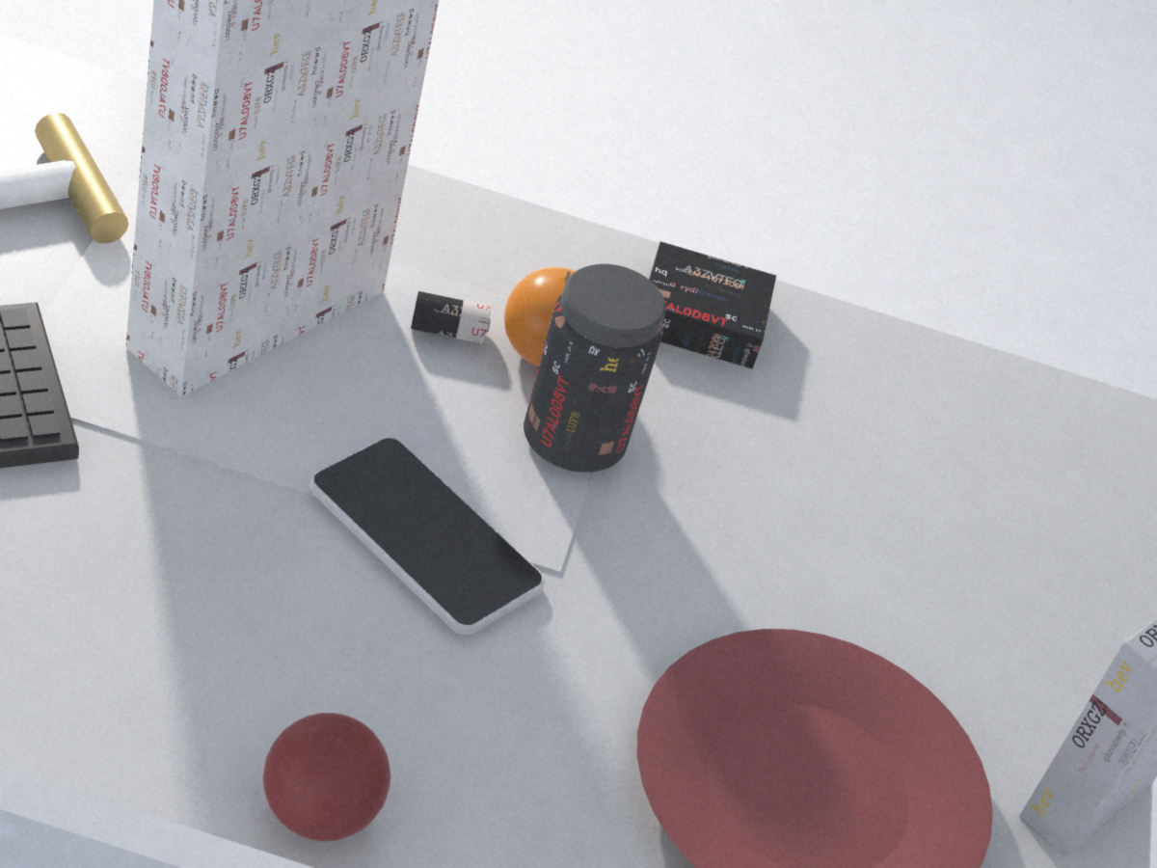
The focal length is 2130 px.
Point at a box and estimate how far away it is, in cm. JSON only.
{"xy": [713, 304], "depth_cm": 146.5}
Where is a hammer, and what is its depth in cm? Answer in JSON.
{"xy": [66, 180], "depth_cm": 142.5}
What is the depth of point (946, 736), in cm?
124.9
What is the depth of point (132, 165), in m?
1.486
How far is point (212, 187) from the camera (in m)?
1.224
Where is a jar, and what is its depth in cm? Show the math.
Pixel: (595, 367)
Edges: (569, 469), (622, 266)
Apparent size = √((622 − 569)² + (469 − 266)²) = 210 px
True size ≈ 13.5 cm
Distance from the camera = focal length × true size / apparent size = 2130 × 13.5 / 210 = 136.9 cm
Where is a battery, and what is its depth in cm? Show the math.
Pixel: (451, 317)
Edges: (414, 309), (489, 325)
Apparent size = √((489 − 414)² + (325 − 309)²) = 77 px
True size ≈ 5.1 cm
Distance from the camera = focal length × true size / apparent size = 2130 × 5.1 / 77 = 141.1 cm
